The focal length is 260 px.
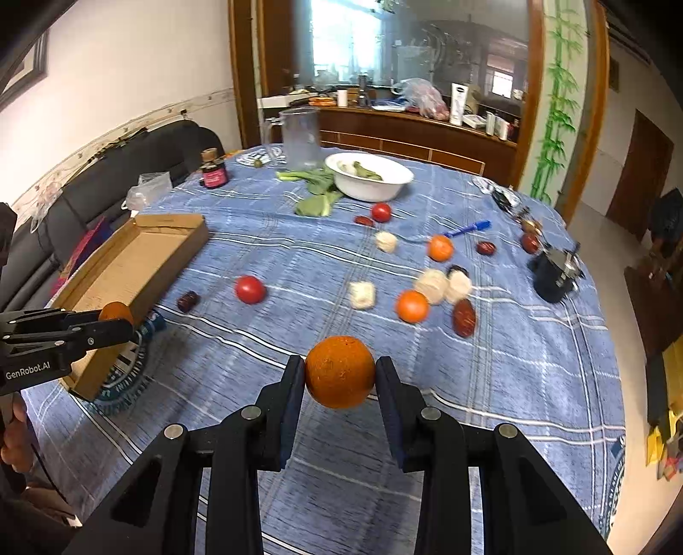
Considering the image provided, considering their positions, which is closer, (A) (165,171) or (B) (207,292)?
(B) (207,292)

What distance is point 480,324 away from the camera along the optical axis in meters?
0.25

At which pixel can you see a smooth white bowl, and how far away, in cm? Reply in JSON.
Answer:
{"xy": [372, 182], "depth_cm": 37.4}

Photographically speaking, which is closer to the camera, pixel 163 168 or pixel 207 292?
pixel 207 292

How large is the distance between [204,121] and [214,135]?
0.21 metres

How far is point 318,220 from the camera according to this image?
0.37 meters

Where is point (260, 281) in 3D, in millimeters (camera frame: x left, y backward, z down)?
(83, -274, -14)

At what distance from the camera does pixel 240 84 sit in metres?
1.08

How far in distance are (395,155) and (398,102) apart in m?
0.30

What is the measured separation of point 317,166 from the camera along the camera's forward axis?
50.1 centimetres

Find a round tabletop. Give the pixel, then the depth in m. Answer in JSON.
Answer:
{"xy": [534, 384], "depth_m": 0.196}

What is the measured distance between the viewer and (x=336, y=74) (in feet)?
3.14

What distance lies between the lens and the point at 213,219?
1.320 ft

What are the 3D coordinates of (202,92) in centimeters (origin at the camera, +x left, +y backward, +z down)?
(84.4, -111.0, -127.1)

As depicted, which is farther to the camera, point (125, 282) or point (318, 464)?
point (125, 282)

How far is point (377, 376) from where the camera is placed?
4.16 inches

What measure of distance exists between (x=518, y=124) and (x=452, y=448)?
3.333 feet

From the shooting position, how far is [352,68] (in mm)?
894

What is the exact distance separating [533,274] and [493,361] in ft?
0.62

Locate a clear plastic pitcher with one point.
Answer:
(301, 137)
